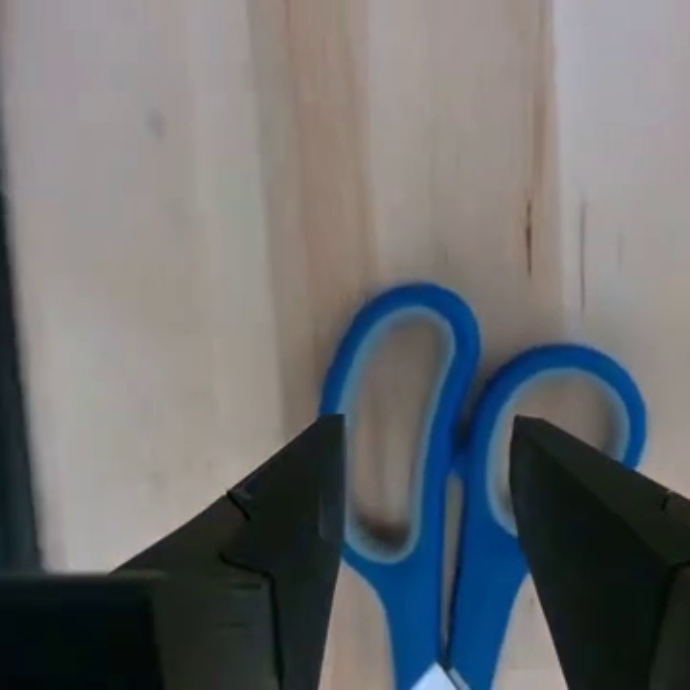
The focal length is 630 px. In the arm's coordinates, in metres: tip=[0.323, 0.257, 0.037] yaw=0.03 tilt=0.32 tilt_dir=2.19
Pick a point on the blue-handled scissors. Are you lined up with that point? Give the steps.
Blue-handled scissors: pixel (478, 518)
Spot straight below the gripper: (453, 409)
Gap right in the picture ≈ 0.006 m
Gap up in the picture ≈ -0.024 m
Picture right, in the arm's axes = (cos(yaw), sin(yaw)) = (cos(0.03), sin(0.03)) = (1.000, 0.030)
Picture up, in the arm's axes = (-sin(yaw), cos(yaw)) = (-0.030, 1.000)
Move = gap right × picture right + gap up × picture up = 0.006 × (1.000, 0.030) + (-0.024) × (-0.030, 1.000) = (0.007, -0.024) m
Goal = tip + move = (0.323, 0.257) + (0.007, -0.024) = (0.330, 0.233) m
Distance to move = √(0.007² + (-0.024)²) = 0.025 m
Lined up (within 0.02 m)? 0.025 ≥ 0.02, so no
